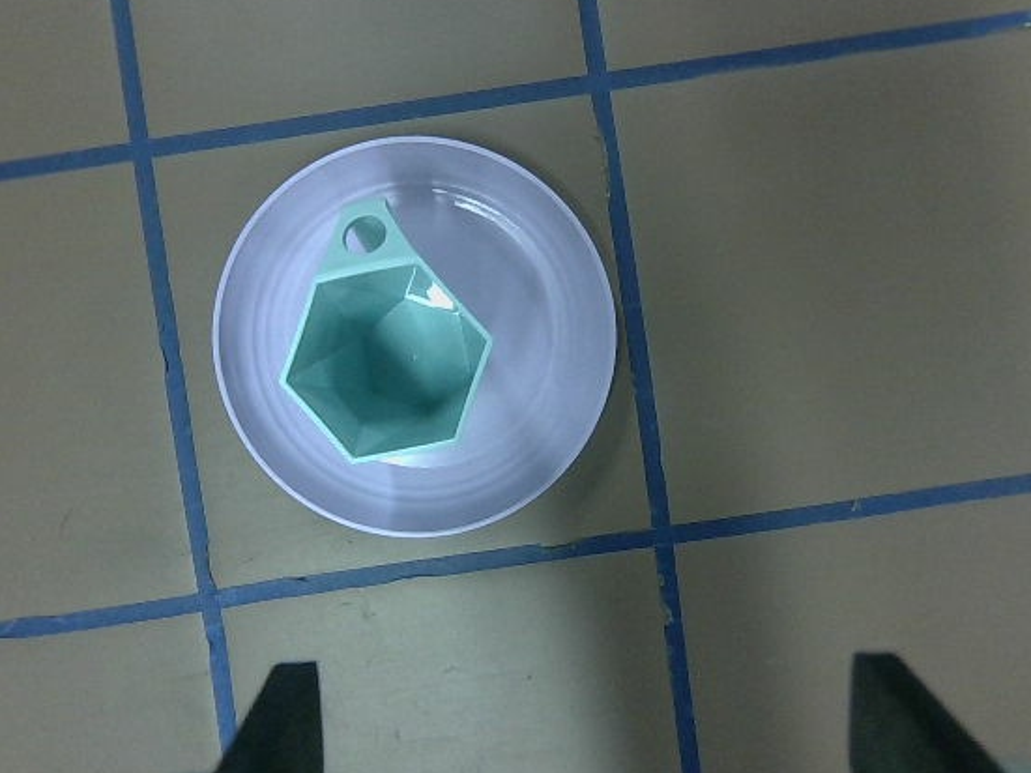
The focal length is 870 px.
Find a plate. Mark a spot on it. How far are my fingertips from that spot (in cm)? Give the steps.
Where the fingertips would meet: at (579, 675), depth ~ 16.0 cm
Plate: at (496, 234), depth ~ 44.7 cm
Forward = object depth - fingertip depth = 44.7 - 16.0 = 28.7 cm
Right of the fingertips ~ -2.0 cm
Down from the fingertips ~ -12.4 cm
Total distance = sqrt(forward**2 + right**2 + down**2) = sqrt(28.7**2 + (-2.0)**2 + (-12.4)**2) = 31.3 cm
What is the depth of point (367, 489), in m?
0.446
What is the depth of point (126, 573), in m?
0.461
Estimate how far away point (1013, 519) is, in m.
0.458
